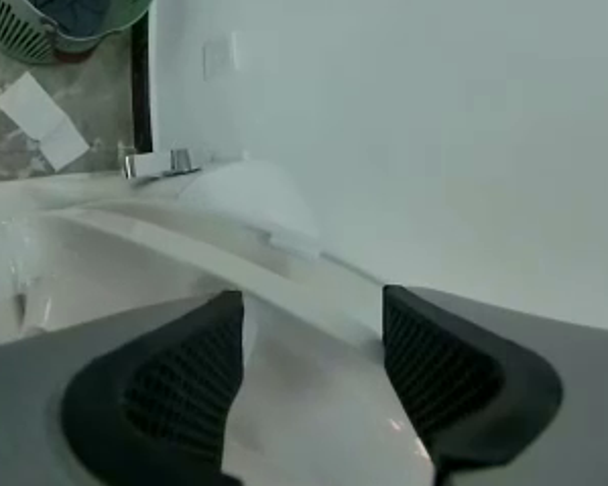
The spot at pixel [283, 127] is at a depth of 53.9 centimetres.
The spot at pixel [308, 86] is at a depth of 49.1 centimetres.
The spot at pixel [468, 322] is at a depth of 7.4 centimetres.
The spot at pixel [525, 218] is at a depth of 39.2 centimetres.
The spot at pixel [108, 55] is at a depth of 66.3 centimetres.
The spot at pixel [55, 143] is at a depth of 60.4 centimetres.
